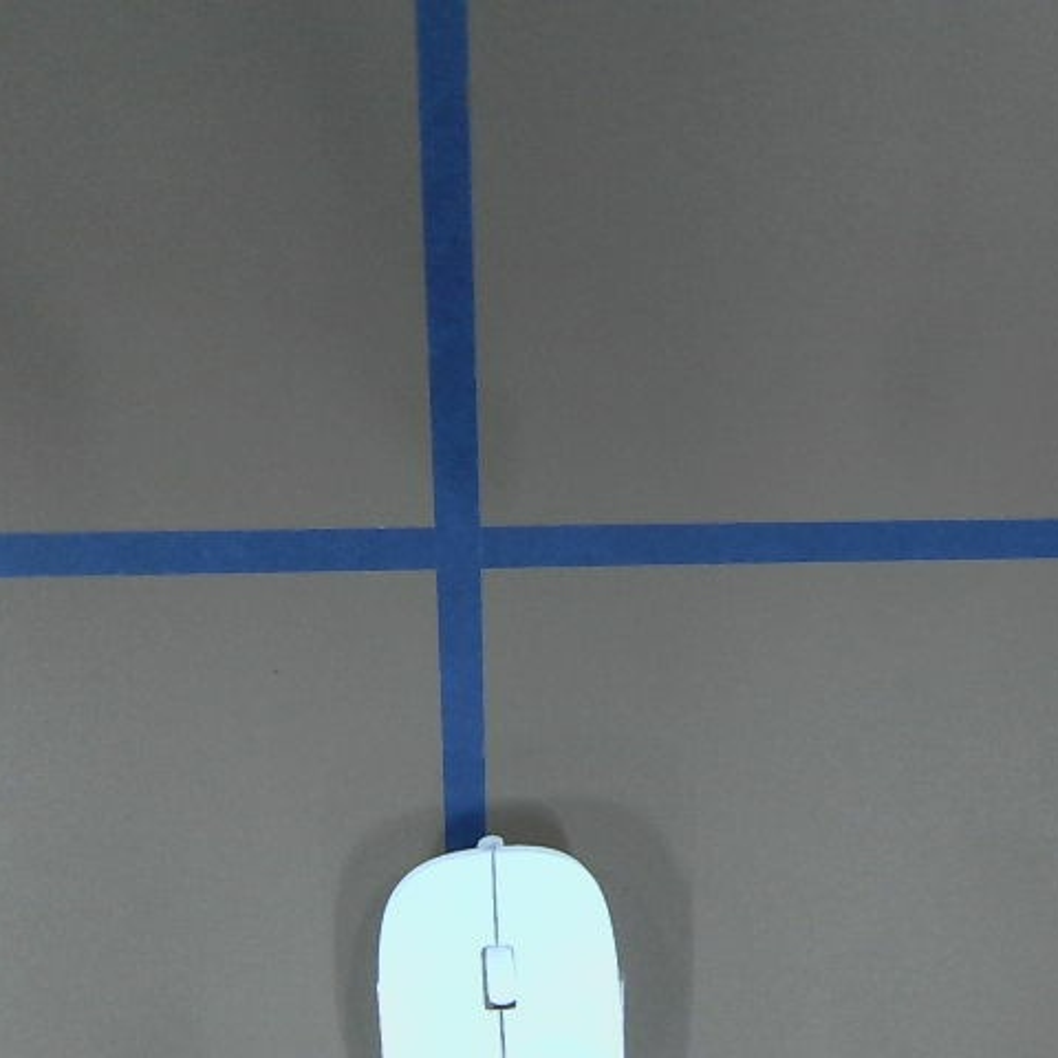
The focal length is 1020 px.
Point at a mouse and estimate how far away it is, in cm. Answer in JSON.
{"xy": [499, 953], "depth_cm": 23.6}
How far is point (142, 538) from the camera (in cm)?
22.1
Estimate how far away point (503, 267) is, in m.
0.21
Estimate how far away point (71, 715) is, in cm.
23.0
